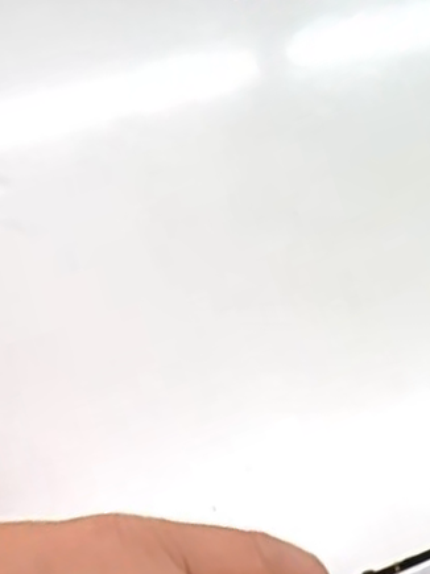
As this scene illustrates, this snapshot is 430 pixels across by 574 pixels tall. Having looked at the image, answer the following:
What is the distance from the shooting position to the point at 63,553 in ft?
0.656

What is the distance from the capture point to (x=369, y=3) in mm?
436

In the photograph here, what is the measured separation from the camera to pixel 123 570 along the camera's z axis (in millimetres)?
197

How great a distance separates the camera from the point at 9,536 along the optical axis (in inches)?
8.06

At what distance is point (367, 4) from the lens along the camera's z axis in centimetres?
43.6
